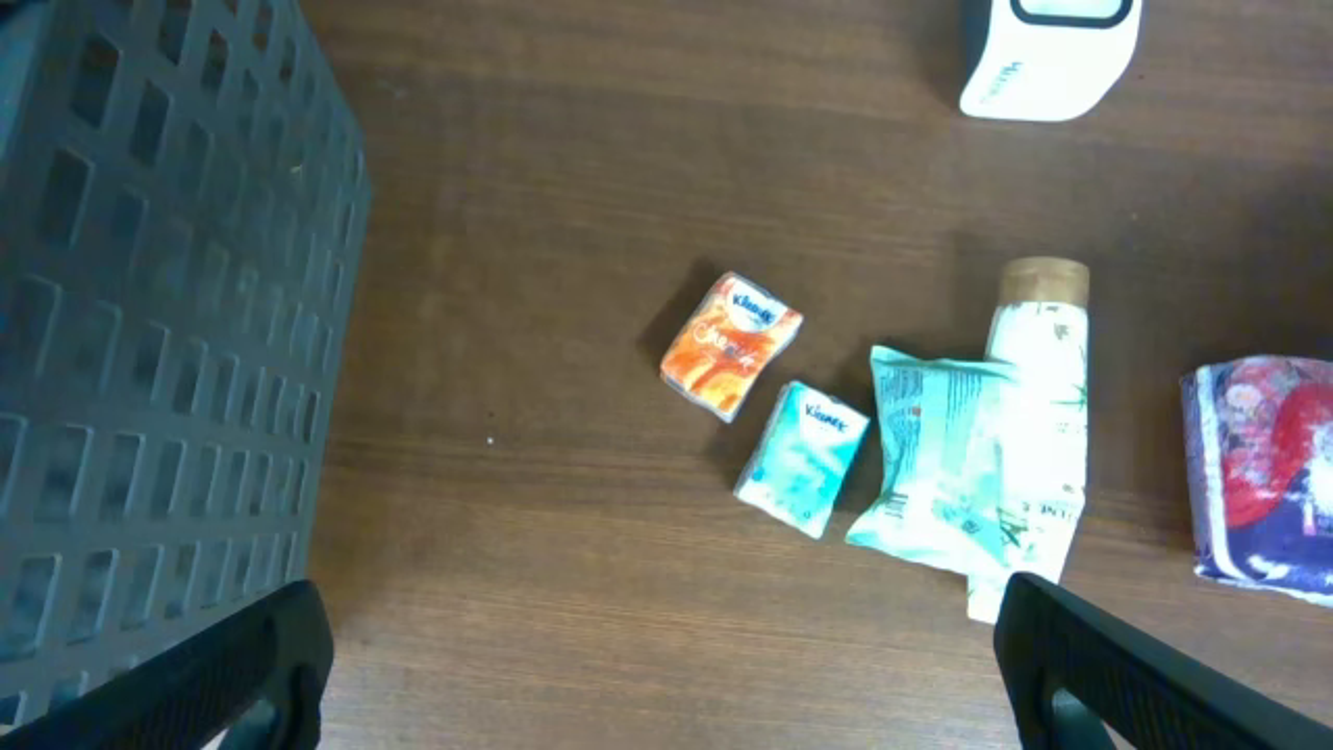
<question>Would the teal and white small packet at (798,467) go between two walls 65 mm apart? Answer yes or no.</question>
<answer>yes</answer>
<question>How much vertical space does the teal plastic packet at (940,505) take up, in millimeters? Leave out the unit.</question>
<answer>46</answer>
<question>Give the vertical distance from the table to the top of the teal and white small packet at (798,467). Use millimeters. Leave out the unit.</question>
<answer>31</answer>
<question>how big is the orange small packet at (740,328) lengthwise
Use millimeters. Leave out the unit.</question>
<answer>77</answer>
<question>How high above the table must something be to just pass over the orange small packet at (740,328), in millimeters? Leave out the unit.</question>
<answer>28</answer>
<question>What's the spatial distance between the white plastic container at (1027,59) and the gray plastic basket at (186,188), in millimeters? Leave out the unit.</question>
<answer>442</answer>
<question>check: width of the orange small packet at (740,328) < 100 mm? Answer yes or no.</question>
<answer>yes</answer>
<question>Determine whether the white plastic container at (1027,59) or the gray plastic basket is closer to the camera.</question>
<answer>gray plastic basket</answer>
